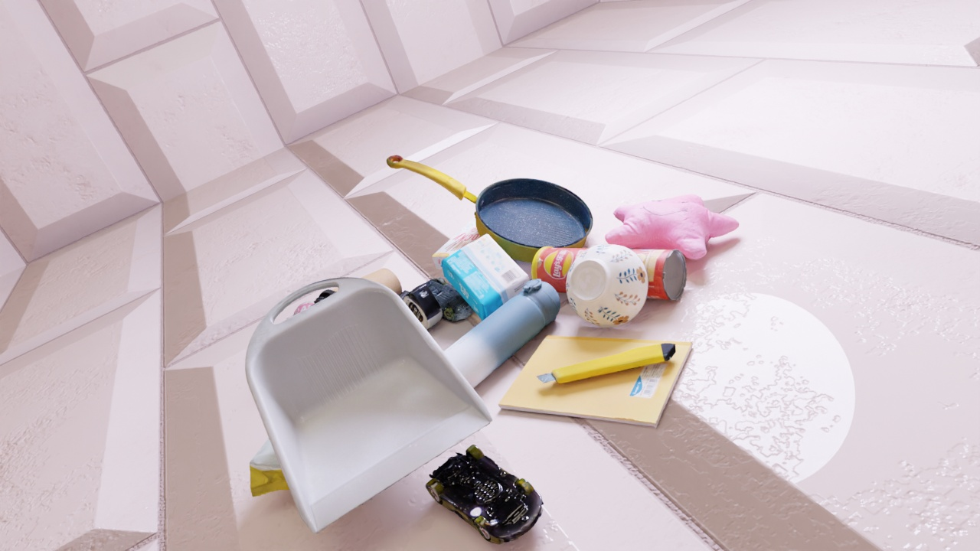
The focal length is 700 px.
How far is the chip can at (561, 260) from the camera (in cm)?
100.2
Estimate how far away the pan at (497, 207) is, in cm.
117.4
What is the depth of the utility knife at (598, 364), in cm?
84.6
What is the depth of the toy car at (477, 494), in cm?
72.6
